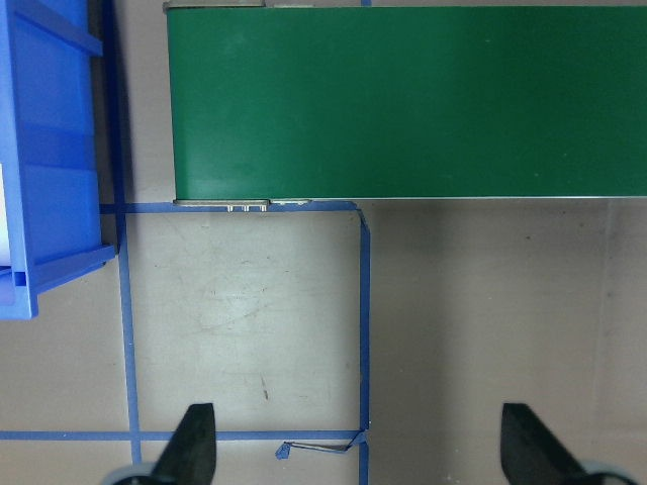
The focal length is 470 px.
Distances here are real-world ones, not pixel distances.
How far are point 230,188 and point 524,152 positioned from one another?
243mm

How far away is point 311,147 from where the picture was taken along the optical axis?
0.39m

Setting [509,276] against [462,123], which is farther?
[509,276]

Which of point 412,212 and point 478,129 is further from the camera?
point 412,212

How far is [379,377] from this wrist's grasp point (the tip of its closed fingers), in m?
0.34

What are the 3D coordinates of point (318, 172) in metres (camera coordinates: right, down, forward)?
(-0.006, -0.060, 0.388)

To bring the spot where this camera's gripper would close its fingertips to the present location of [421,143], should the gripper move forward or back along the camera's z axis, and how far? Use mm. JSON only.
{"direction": "forward", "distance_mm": 224}

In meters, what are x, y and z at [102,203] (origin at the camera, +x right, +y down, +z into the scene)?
(-0.219, -0.040, 0.459)

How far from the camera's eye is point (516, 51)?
37.5cm

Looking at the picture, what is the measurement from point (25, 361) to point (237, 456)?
0.24m

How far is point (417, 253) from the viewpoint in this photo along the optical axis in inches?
18.34

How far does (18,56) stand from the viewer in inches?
13.06

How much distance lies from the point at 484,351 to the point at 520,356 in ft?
0.12

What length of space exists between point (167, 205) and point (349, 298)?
7.95 inches

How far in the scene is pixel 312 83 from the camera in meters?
0.38

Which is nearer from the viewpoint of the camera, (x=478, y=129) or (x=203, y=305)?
(x=478, y=129)

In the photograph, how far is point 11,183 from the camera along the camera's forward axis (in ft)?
1.05

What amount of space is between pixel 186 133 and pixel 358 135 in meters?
0.14

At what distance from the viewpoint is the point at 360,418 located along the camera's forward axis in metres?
0.49

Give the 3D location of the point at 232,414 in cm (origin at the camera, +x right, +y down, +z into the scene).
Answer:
(-9.8, 17.8, 49.0)

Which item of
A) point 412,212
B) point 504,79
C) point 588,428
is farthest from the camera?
point 588,428

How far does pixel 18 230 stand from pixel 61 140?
100mm

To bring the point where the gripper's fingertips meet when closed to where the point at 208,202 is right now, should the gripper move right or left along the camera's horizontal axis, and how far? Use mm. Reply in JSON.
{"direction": "left", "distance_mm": 110}

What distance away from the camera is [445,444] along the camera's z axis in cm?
49.3

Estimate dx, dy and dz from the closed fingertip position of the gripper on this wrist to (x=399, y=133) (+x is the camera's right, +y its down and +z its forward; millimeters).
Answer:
(48, -148, 224)

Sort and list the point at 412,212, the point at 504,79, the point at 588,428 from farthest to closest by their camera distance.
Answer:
the point at 588,428 → the point at 412,212 → the point at 504,79

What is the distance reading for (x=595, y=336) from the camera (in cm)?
47.7
